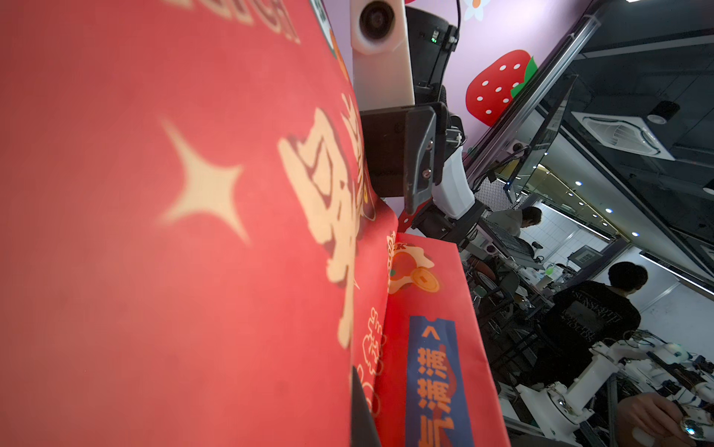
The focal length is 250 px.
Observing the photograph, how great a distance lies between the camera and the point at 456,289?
149 mm

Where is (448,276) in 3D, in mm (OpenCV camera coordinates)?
(63, 26, 158)

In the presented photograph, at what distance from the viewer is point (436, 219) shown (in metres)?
0.534

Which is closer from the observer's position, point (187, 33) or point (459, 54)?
point (187, 33)

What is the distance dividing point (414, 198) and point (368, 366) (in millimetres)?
98

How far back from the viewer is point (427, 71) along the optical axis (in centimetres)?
23.7

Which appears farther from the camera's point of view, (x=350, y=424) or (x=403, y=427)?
(x=403, y=427)

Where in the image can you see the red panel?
[155,231]

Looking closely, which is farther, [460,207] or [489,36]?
[489,36]

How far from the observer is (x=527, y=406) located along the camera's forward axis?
0.706 meters

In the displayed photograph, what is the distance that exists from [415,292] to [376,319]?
3.6cm

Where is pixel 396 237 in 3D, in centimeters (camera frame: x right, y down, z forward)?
(3.6, 0.4, 18.7)

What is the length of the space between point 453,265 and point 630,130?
148.92 inches

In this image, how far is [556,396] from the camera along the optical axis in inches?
27.27

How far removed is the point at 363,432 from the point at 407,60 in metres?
0.192

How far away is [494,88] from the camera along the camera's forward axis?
59.7 cm

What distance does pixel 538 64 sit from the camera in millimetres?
579

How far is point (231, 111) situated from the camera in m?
0.046
